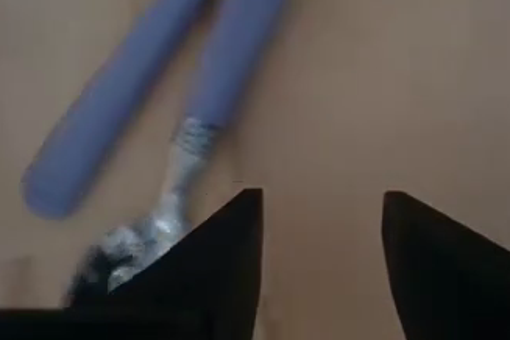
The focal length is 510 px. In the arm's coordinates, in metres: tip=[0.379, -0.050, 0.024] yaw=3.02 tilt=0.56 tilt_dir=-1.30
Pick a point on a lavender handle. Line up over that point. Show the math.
Lavender handle: at (86, 133)
Spot straight below the gripper: (348, 218)
Gap right in the picture ≈ -0.076 m
Gap up in the picture ≈ 0.025 m
Picture right, in the arm's axes = (cos(yaw), sin(yaw)) = (cos(3.02), sin(3.02)) = (-0.993, 0.121)
Picture up, in the arm's axes = (-sin(yaw), cos(yaw)) = (-0.121, -0.993)
Move = gap right × picture right + gap up × picture up = -0.076 × (-0.993, 0.121) + 0.025 × (-0.121, -0.993) = (0.072, -0.034) m
New position = tip + move = (0.379, -0.050) + (0.072, -0.034) = (0.451, -0.084) m
Length of the move = √(0.072² + (-0.034)²) = 0.080 m
Lined up to begin with (within 0.02 m)? 0.080 ≥ 0.02, so no
